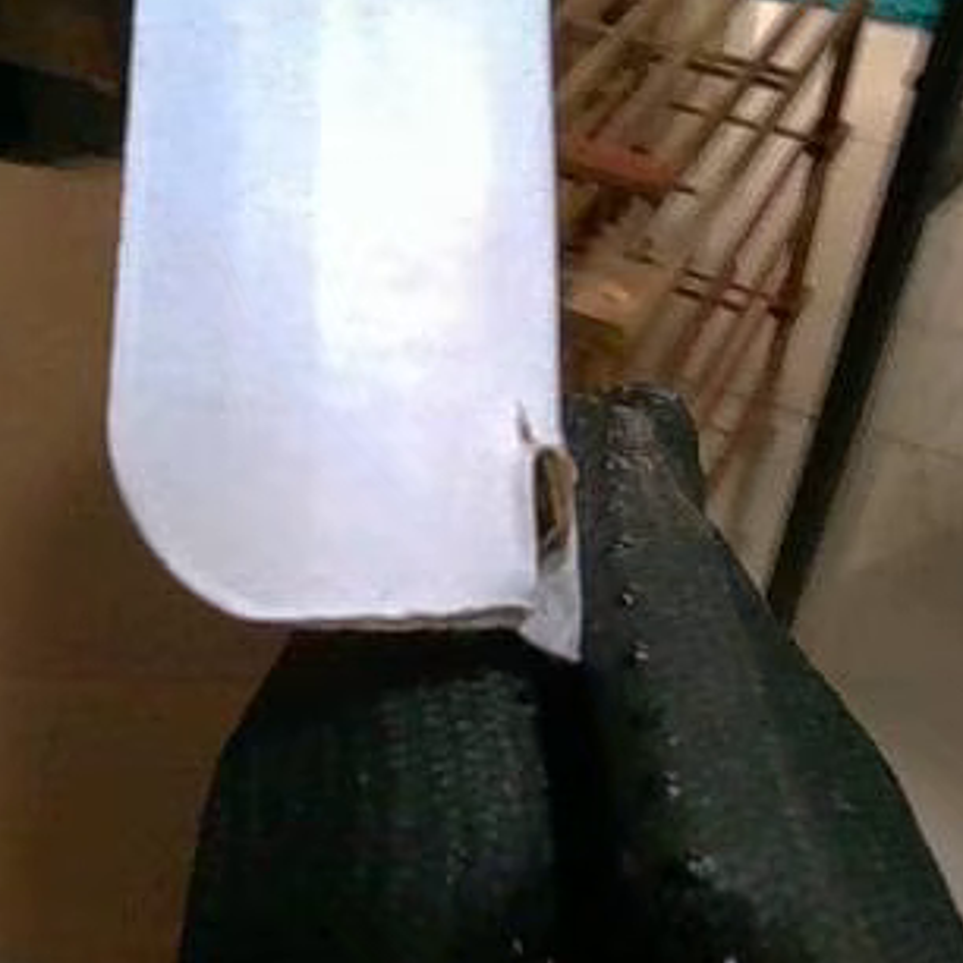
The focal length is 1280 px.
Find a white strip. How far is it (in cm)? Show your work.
Pixel: (344, 86)
Opposite edges: (127, 133), (552, 133)
Span in pixels = 552 - 127 = 425 px
Physical span ~ 2.4 cm
Depth = focal length * physical span / span in pixels = 1280 * 2.4 / 425 = 7.2 cm
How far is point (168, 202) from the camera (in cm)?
7.0
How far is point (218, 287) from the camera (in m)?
0.068
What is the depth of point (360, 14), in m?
0.076
